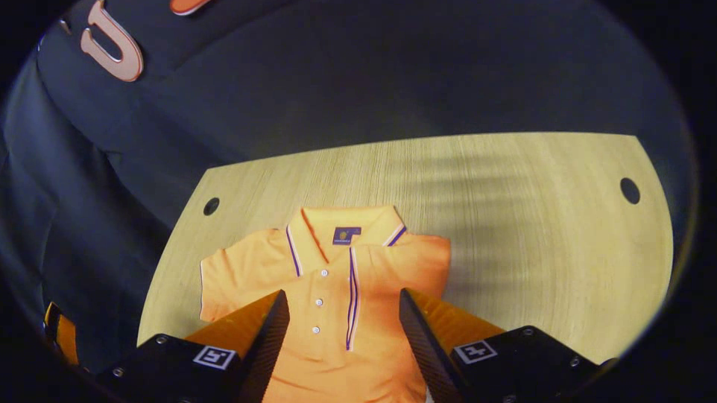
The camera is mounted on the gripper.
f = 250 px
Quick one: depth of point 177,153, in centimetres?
Roughly 50.0 cm

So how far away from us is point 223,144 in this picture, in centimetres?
Roughly 47.6 cm

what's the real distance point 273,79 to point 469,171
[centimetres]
Roughly 32.6 cm

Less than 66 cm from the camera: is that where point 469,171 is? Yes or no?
Yes

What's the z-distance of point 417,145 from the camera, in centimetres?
Roughly 38.6 cm

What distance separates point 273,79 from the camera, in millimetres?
Roughly 292 mm

